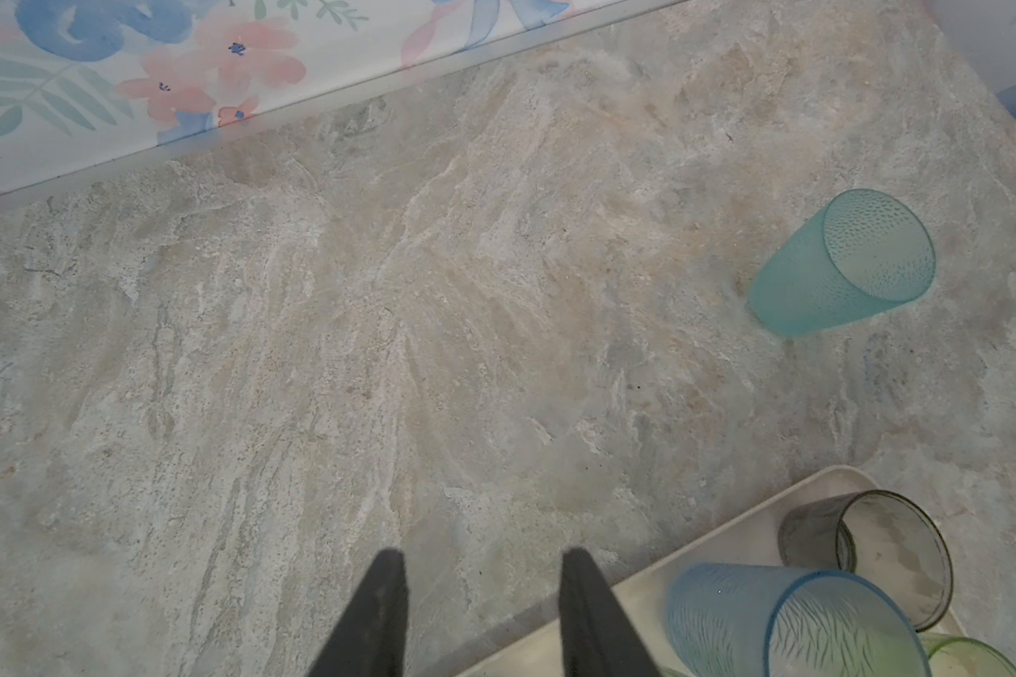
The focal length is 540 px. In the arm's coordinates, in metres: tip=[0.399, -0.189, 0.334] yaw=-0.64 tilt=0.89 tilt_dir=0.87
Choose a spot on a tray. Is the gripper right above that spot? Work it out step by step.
Tray: pixel (520, 671)
Going straight down, the gripper lands at: (455, 532)
Offset right in the picture ≈ 0.045 m
Offset up in the picture ≈ -0.079 m
Picture right, in the arm's axes = (cos(yaw), sin(yaw)) = (cos(-0.64), sin(-0.64)) = (0.802, -0.597)
Picture up, in the arm's axes = (-sin(yaw), cos(yaw)) = (0.597, 0.802)
Move = offset right × picture right + offset up × picture up = 0.045 × (0.802, -0.597) + (-0.079) × (0.597, 0.802) = (-0.011, -0.090) m
Goal = tip + move = (0.399, -0.189) + (-0.011, -0.090) = (0.388, -0.279) m
Length of the move = √((-0.011)² + (-0.090)²) = 0.091 m
Lined up (within 0.02 m)? 0.091 ≥ 0.02, so no
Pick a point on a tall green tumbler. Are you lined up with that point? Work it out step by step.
Tall green tumbler: pixel (853, 264)
Going straight down, the gripper lands at: (455, 532)
Offset right in the picture ≈ 0.262 m
Offset up in the picture ≈ 0.154 m
Picture right, in the arm's axes = (cos(yaw), sin(yaw)) = (cos(-0.64), sin(-0.64)) = (0.802, -0.597)
Picture up, in the arm's axes = (-sin(yaw), cos(yaw)) = (0.597, 0.802)
Move = offset right × picture right + offset up × picture up = 0.262 × (0.802, -0.597) + 0.154 × (0.597, 0.802) = (0.302, -0.033) m
Goal = tip + move = (0.399, -0.189) + (0.302, -0.033) = (0.701, -0.222) m
Length of the move = √(0.302² + (-0.033)²) = 0.304 m
Lined up (within 0.02 m)? 0.304 ≥ 0.02, so no
